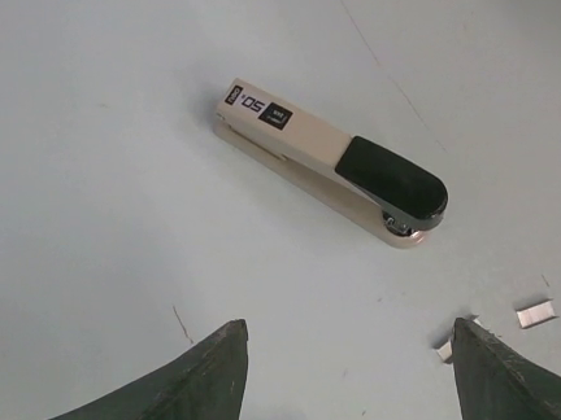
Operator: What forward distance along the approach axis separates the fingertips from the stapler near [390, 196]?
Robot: About 4.6 inches along the axis.
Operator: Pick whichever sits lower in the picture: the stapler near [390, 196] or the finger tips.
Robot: The finger tips are lower in the picture.
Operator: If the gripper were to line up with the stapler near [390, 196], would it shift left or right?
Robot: I'd say right.
